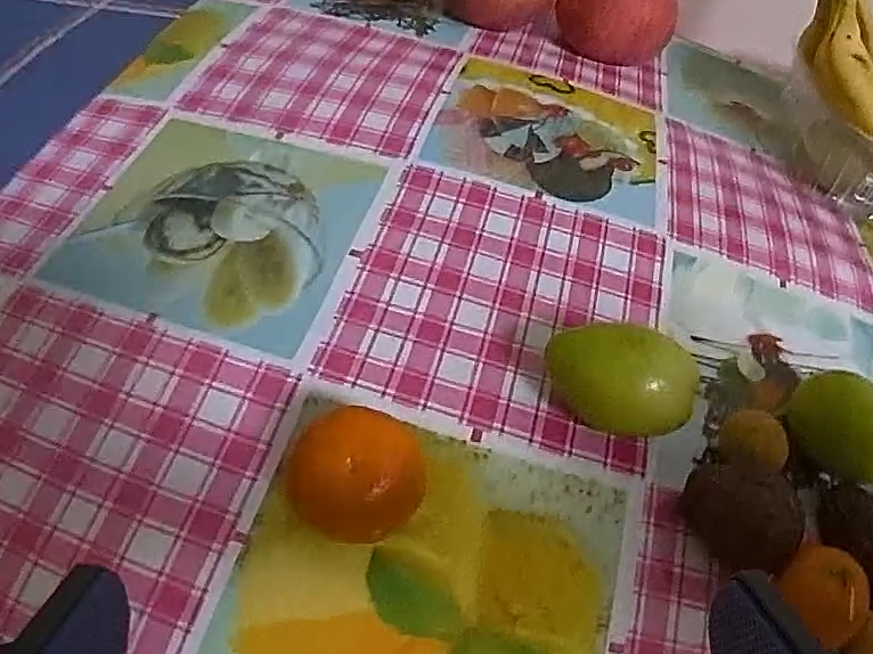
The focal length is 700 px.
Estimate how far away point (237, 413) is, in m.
0.23
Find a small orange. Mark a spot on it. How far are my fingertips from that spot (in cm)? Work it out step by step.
Where the fingertips would meet: at (411, 546), depth ≈ 13.1 cm
Small orange: at (353, 465), depth ≈ 18.7 cm
Forward = object depth − fingertip depth = 18.7 − 13.1 = 5.6 cm
Right of the fingertips ≈ -1.6 cm
Down from the fingertips ≈ -0.8 cm
Straight-line distance = √(forward² + right² + down²) = √(5.6² + (-1.6)² + (-0.8)²) = 5.9 cm
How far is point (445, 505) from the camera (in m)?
0.22
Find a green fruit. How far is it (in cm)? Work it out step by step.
Position in the image: (619, 377)
Opposite edges: (548, 379), (698, 379)
Apparent size = 698 − 548 = 150 px
Actual size ≈ 5.1 cm
Distance from the camera = focal length × actual size / apparent size = 700 × 5.1 / 150 = 23.8 cm
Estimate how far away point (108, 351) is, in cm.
23.1
